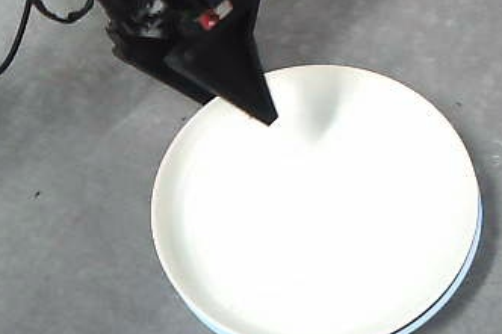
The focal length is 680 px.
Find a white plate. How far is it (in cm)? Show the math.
Pixel: (315, 235)
Edge pixels: (173, 284), (461, 143)
Span in the image = √((461 - 173)² + (284 - 143)²) = 321 px
True span ≈ 20.0 cm
Depth = focal length · true span / span in the image = 680 · 20.0 / 321 = 42.4 cm
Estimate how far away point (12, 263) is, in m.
0.473
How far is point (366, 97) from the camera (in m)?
0.474
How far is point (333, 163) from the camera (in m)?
0.467
